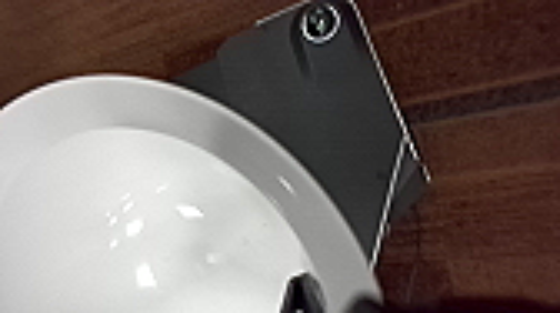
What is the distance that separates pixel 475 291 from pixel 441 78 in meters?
0.42

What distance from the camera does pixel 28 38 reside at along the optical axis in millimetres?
972

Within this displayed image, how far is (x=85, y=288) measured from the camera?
0.496ft

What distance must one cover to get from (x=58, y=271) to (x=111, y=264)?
1.02 inches

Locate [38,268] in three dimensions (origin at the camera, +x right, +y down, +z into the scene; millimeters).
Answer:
(-120, 56, 150)

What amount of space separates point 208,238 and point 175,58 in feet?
2.51

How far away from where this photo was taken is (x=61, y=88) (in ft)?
0.44

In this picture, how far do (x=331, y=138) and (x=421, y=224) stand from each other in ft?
1.12

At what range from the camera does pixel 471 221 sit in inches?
22.94

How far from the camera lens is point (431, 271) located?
0.63 meters

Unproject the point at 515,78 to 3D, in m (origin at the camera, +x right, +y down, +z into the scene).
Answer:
(0.441, -0.147, 0.563)

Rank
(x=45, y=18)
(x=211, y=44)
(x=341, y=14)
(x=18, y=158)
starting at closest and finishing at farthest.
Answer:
1. (x=18, y=158)
2. (x=341, y=14)
3. (x=211, y=44)
4. (x=45, y=18)

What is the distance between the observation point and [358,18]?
0.41 m

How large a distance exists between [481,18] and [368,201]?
0.48m

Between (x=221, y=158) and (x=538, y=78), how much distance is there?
2.185 ft

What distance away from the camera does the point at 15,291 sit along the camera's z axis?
145 mm

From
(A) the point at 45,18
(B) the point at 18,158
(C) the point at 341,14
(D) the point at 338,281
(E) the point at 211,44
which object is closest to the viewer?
(D) the point at 338,281

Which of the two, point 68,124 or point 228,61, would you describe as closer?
point 68,124

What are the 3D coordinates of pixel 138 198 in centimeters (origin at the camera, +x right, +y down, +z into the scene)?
(-7.2, 2.2, 15.5)

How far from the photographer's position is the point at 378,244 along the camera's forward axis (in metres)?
0.37

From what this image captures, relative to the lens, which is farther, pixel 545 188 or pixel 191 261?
pixel 545 188

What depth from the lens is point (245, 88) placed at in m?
0.46

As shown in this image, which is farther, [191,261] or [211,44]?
[211,44]
